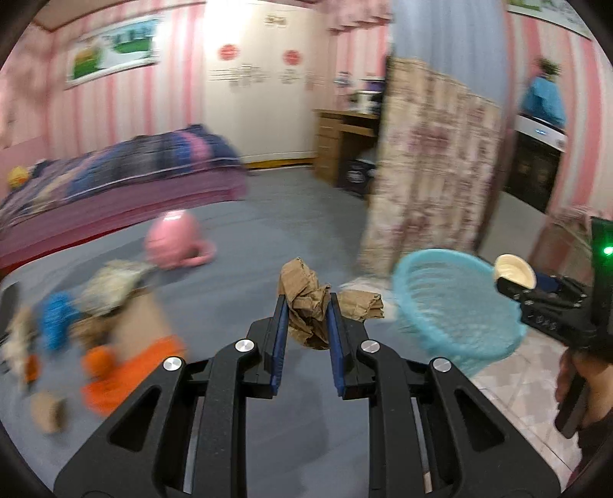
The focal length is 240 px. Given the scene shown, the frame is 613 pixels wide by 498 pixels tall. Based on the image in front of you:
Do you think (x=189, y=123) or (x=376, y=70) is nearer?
(x=376, y=70)

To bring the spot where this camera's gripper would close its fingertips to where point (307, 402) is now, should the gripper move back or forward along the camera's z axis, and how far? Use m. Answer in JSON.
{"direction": "forward", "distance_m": 0.053}

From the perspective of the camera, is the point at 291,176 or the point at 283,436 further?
the point at 291,176

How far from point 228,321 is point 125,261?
0.236 meters

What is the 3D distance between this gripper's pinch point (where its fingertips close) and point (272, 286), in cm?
18.6

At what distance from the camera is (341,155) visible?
2.058m

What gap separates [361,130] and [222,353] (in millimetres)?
1946

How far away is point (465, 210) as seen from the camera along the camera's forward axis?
3.449 ft

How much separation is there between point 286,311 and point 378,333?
19.1cm

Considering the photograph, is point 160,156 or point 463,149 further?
point 160,156

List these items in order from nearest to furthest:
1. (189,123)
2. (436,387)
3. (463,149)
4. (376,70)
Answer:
(436,387), (463,149), (376,70), (189,123)

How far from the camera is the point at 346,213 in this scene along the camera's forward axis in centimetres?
173.6

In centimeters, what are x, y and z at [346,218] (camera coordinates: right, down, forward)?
(28.3, -18.3, 166.4)

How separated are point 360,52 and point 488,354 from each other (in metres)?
2.932

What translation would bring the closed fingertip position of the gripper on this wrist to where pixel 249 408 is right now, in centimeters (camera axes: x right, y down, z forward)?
(-5.1, 11.5, 4.2)

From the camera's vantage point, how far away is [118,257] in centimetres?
32.3

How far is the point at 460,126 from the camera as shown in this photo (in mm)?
768

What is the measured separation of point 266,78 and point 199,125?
902 millimetres

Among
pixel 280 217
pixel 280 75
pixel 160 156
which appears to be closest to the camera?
pixel 160 156

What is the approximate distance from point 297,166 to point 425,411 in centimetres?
292.4

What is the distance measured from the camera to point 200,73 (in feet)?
7.113

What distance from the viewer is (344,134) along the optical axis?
6.389 feet

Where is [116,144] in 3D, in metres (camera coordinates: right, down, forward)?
(-2.355, -1.235, 2.025)

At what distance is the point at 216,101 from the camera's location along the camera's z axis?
2013 millimetres

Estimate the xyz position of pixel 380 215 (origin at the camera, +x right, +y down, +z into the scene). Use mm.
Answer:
(294, -114, 902)

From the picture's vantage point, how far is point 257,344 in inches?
3.04

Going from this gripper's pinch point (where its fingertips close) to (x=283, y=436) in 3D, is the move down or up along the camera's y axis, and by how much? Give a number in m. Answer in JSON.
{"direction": "down", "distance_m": 0.131}
